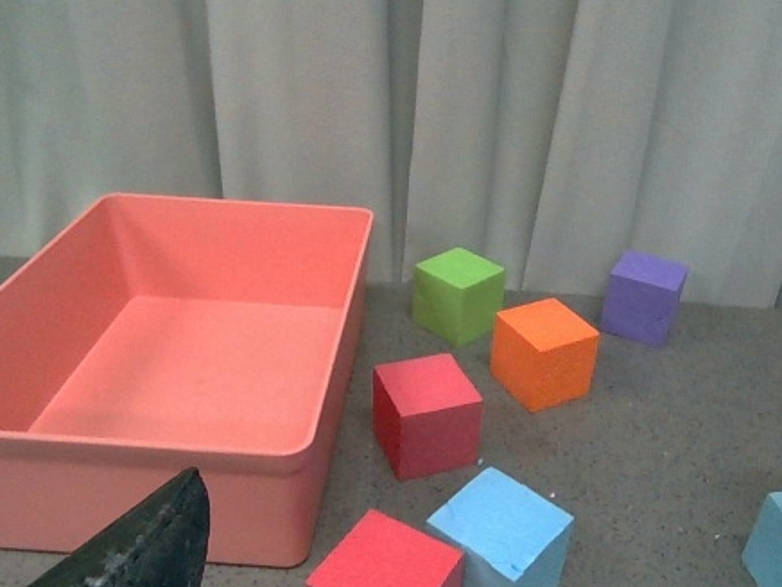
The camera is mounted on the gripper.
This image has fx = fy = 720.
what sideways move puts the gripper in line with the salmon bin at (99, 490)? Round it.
left 19 cm
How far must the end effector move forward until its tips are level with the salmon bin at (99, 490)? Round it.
22 cm
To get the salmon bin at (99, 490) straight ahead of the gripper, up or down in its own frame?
down
